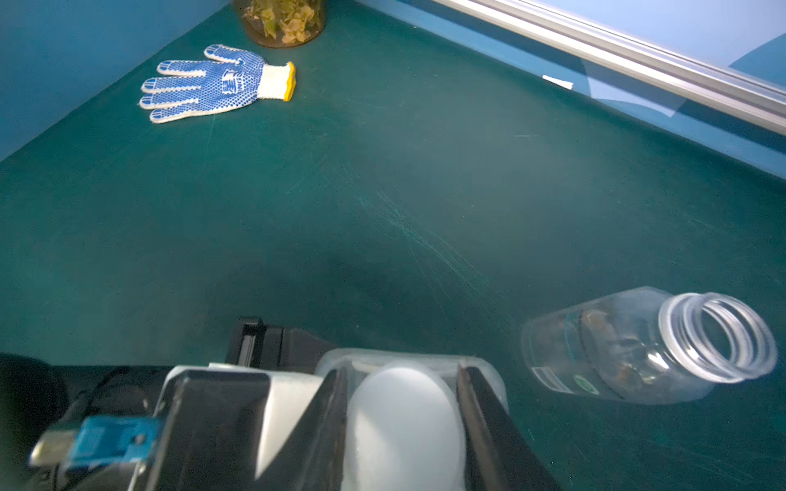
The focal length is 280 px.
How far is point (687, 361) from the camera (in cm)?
14.3
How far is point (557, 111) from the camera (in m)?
0.438
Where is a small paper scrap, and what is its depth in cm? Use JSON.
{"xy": [566, 84], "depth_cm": 44.8}
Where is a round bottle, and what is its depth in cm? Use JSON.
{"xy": [634, 346], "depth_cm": 16.3}
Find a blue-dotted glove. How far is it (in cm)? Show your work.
Pixel: (211, 87)
Endpoints: (142, 91), (293, 65)
Size in pixels = √((293 − 142)² + (91 − 65)²) = 153 px
Real size ≈ 23.7 cm
Distance = focal length × real size / size in pixels = 280 × 23.7 / 153 = 43.4 cm
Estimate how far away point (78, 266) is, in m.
0.308
